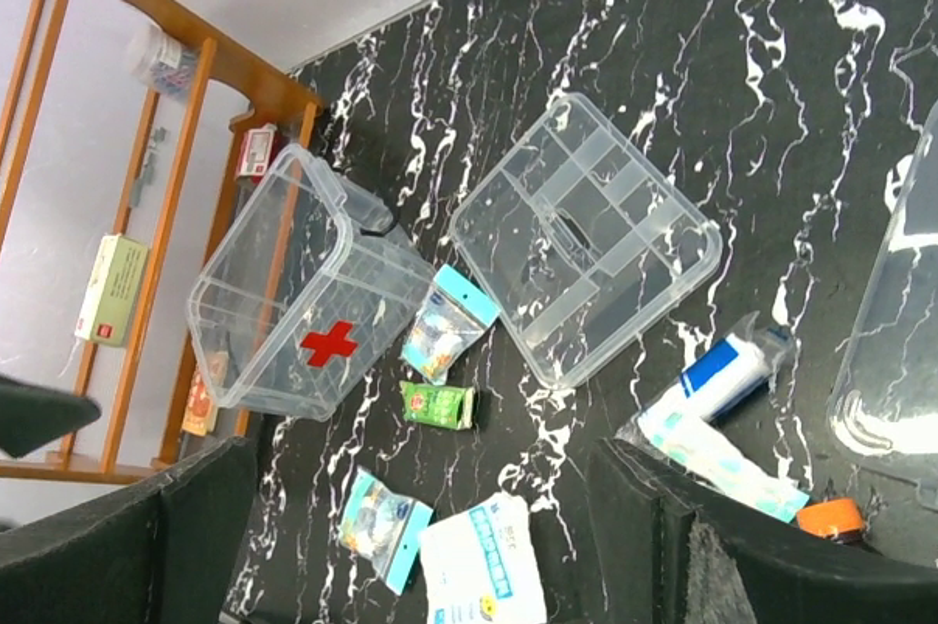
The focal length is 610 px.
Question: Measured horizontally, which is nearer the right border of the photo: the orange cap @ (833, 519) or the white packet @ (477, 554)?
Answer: the orange cap

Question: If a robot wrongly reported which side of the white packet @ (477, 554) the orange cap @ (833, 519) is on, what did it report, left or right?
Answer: left

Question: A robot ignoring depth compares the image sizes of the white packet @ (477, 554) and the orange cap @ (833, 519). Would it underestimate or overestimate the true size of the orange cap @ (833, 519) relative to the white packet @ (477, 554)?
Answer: overestimate

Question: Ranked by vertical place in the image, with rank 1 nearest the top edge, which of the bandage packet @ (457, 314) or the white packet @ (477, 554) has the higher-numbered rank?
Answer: the white packet

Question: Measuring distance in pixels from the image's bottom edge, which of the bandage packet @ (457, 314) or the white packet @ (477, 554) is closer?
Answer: the white packet

